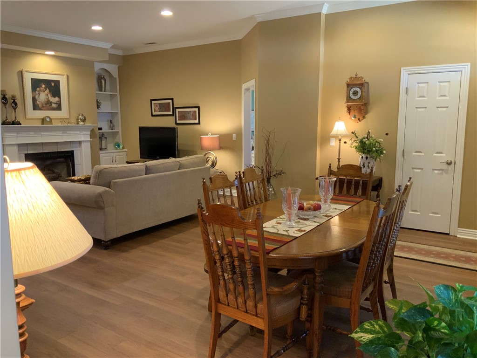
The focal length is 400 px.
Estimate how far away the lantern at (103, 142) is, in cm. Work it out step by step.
Endpoints: (102, 133), (103, 150)
Real span ≈ 38.7 cm
Span in pixels = sqrt((103 - 102)^2 + (150 - 133)^2) = 17 px
Depth = focal length * real span / span in pixels = 400 * 38.7 / 17 = 910.6 cm
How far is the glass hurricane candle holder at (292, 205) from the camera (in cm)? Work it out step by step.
Endpoints: (290, 187), (290, 227)
Real span ≈ 27.1 cm
Span in pixels = 227 - 187 = 40 px
Depth = focal length * real span / span in pixels = 400 * 27.1 / 40 = 271.0 cm
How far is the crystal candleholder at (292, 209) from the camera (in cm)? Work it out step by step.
Endpoints: (290, 187), (293, 227)
Real span ≈ 27.0 cm
Span in pixels = sqrt((293 - 290)^2 + (227 - 187)^2) = 40 px
Depth = focal length * real span / span in pixels = 400 * 27.0 / 40 = 270.0 cm
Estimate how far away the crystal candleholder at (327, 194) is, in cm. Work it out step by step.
Endpoints: (322, 176), (325, 212)
Real span ≈ 27.9 cm
Span in pixels = sqrt((325 - 322)^2 + (212 - 176)^2) = 36 px
Depth = focal length * real span / span in pixels = 400 * 27.9 / 36 = 310.0 cm
